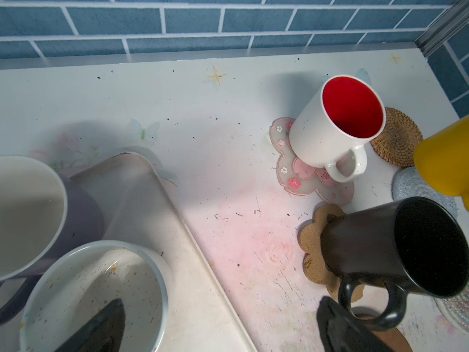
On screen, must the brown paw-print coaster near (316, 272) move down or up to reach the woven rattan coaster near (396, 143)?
up
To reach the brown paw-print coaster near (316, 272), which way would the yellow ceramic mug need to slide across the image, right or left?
left
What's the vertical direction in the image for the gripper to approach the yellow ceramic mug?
up
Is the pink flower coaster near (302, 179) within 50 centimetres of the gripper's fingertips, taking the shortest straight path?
yes
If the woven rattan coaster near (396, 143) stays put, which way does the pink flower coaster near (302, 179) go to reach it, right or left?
right
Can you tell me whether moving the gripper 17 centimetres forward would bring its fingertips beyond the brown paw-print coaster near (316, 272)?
yes
